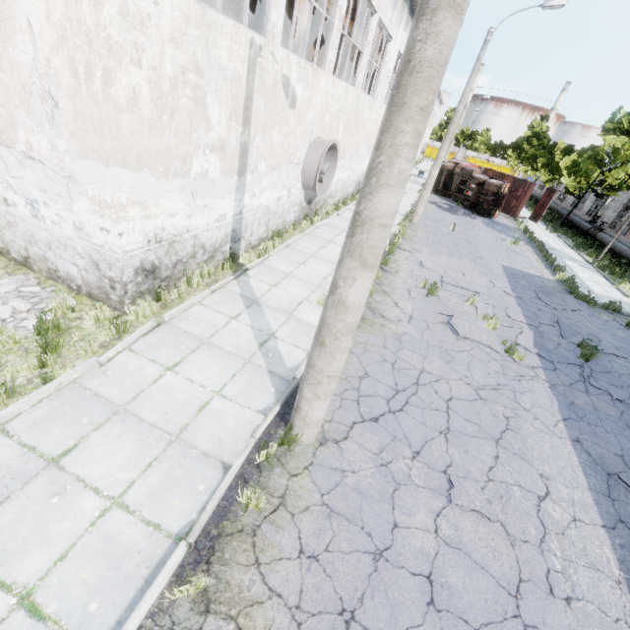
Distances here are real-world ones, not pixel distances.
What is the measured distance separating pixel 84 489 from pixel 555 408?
356 inches

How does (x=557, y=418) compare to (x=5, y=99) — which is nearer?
(x=5, y=99)

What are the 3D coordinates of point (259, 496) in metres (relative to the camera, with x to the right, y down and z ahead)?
(-0.75, 2.43, 4.22)

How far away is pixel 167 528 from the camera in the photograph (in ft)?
12.2

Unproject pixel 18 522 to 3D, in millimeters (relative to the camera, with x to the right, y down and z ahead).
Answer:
(-3248, 2268, 3447)

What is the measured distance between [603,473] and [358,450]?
15.9 ft

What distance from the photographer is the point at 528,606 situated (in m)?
3.88

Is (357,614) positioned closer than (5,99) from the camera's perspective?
Yes

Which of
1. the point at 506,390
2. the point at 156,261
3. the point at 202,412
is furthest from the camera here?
the point at 506,390

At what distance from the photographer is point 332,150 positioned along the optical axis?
12750mm

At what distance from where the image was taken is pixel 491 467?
216 inches

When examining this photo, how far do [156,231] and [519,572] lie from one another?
8124mm

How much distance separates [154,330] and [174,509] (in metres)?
3.59

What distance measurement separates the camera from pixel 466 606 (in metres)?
3.74

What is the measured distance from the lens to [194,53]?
18.4ft

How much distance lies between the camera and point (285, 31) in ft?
109

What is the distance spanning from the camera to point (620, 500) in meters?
5.52

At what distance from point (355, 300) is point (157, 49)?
16.9 feet

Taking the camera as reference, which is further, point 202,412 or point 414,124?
point 202,412

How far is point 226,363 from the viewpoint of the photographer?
6074mm

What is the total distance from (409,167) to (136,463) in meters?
4.84

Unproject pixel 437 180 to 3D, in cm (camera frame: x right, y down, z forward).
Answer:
(1213, -1330, 3119)

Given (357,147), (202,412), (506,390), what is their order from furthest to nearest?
(357,147) → (506,390) → (202,412)
